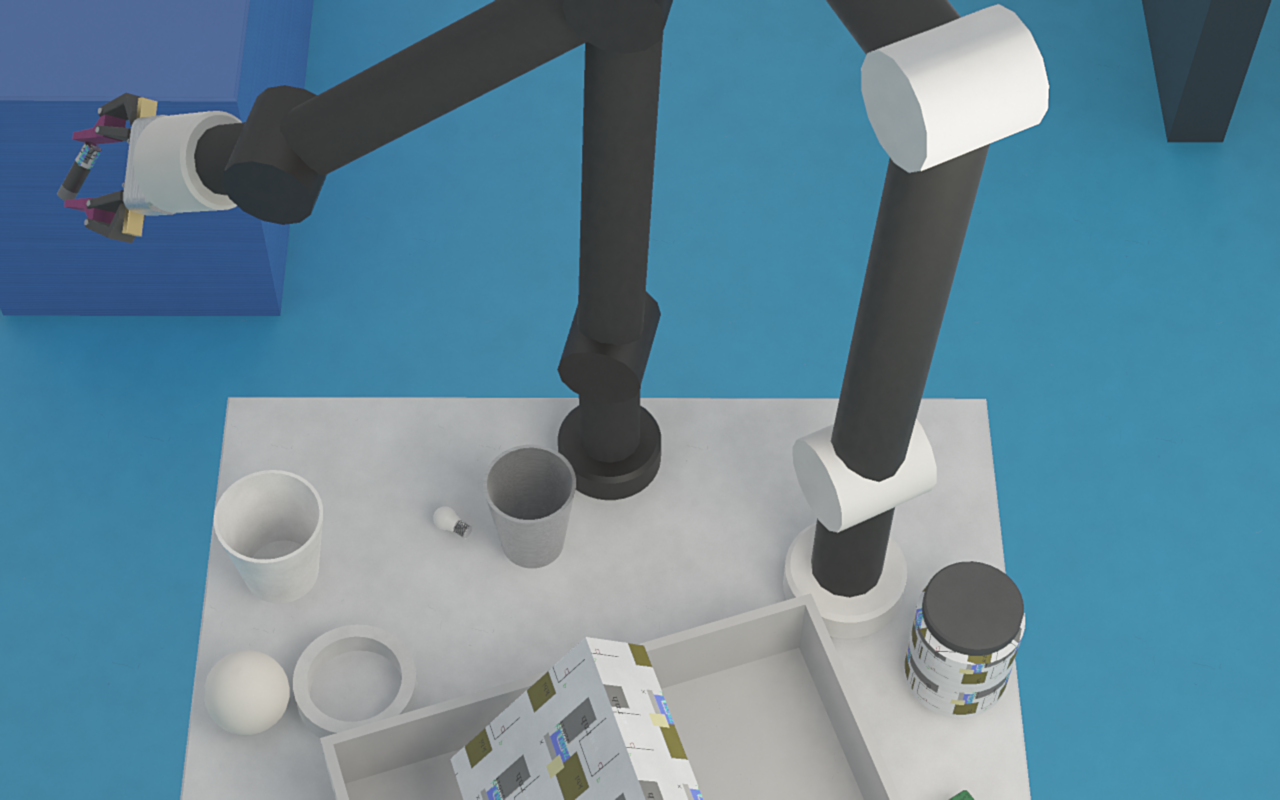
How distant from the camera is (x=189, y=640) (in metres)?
2.771

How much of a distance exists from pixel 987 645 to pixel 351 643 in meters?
0.511

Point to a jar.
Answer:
(964,639)

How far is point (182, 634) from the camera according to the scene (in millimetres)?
2776

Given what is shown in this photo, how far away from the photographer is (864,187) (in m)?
3.191

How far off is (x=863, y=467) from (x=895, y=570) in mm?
205

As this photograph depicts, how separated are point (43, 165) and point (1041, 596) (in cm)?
135.1

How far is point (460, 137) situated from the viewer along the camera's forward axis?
323.6 centimetres

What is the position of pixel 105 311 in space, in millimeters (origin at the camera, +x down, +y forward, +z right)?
(-119, 3036, -720)

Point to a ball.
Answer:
(246, 692)

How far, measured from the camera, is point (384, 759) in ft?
5.768

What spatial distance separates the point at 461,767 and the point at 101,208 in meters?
0.514

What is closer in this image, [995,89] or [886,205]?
[995,89]

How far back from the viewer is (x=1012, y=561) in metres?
2.848

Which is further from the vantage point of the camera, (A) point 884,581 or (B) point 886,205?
(A) point 884,581

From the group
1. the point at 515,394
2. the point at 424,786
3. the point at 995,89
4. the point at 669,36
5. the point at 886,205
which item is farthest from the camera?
the point at 669,36

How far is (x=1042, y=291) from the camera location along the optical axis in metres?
3.090

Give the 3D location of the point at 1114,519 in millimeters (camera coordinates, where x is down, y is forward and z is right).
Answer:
(153, 2885, 607)

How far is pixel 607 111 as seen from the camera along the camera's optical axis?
60.59 inches
